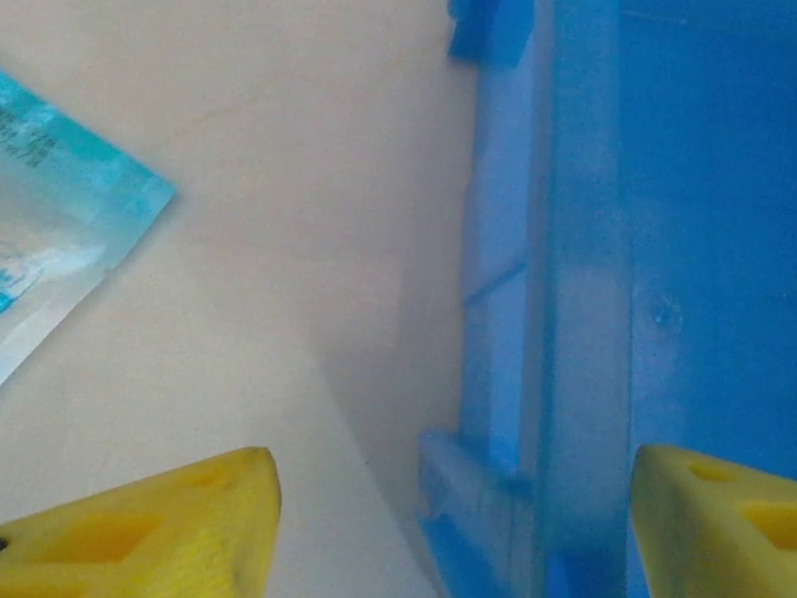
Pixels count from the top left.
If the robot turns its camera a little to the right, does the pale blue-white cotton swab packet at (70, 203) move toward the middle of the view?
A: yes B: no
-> B
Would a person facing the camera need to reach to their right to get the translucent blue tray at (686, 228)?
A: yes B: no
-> B
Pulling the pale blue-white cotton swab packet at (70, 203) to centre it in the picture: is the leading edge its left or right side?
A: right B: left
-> A
